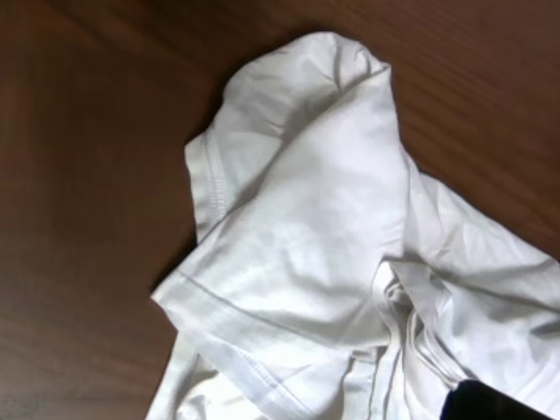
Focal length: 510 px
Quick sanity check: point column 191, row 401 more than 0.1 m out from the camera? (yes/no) yes
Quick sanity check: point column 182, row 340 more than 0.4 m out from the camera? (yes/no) no
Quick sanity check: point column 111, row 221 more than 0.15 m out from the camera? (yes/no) yes
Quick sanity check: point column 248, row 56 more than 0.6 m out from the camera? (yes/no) no
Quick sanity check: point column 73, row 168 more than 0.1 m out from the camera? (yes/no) yes
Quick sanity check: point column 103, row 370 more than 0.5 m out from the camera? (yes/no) no
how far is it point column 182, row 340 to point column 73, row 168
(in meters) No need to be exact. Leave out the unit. 0.12
